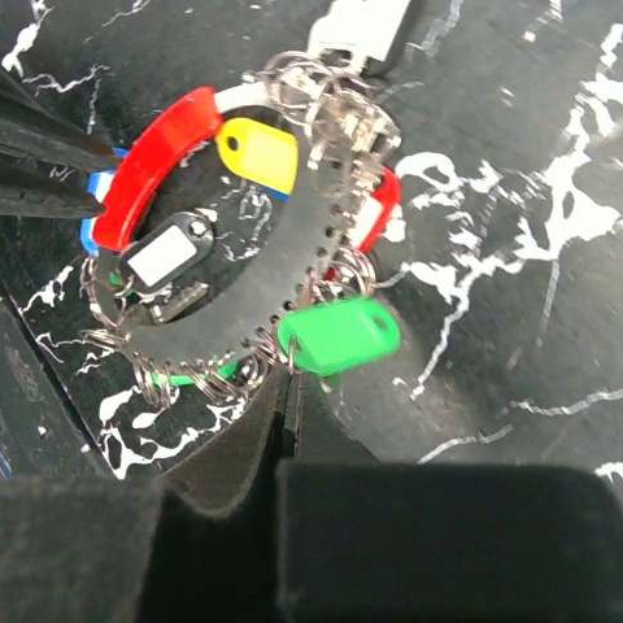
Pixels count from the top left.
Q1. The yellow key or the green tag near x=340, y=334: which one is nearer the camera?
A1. green tag

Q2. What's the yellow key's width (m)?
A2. 0.021

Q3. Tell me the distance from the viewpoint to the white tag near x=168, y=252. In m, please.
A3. 0.240

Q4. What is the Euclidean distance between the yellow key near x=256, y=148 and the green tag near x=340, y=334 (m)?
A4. 0.085

